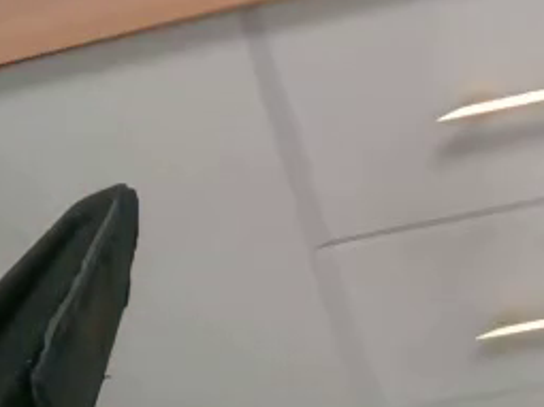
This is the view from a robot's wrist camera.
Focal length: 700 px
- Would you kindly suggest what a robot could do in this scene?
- The robot could pull open either of the two drawers on the right by its gold-coloured handle. It would first need to move its dark gripper finger over from the left side of the view. No loose items are in sight to pick up.
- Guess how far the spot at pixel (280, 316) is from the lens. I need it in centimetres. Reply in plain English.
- Roughly 66.3 cm.
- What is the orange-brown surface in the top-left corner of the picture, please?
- A wood-coloured countertop edge
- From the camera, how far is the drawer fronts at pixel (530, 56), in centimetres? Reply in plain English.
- About 53.0 cm from the camera.
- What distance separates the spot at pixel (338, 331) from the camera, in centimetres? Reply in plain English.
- The spot at pixel (338, 331) sits about 67.4 cm away.
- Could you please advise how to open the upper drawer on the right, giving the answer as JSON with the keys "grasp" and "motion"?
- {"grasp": "close the gripper around the gold-coloured handle", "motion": "pull gently straight out, away from the cabinet"}
